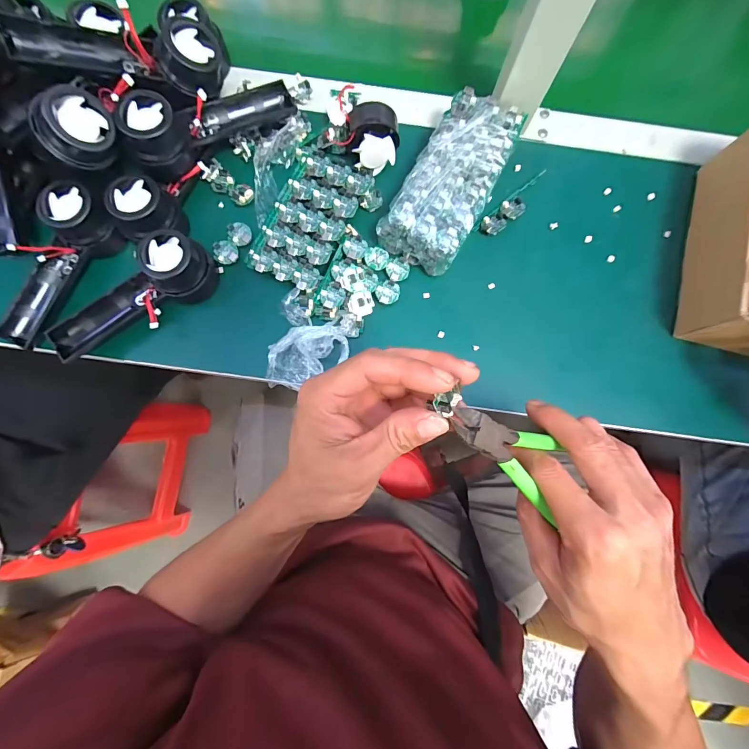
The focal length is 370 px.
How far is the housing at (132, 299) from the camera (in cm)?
34.6
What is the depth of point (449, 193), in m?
0.344
